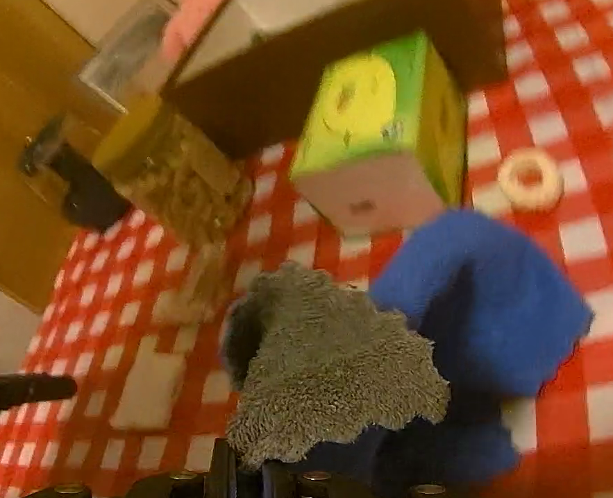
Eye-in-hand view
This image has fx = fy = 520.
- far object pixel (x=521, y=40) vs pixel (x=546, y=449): pixel (x=521, y=40)
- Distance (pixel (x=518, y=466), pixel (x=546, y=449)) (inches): 0.6
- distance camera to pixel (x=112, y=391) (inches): 18.3
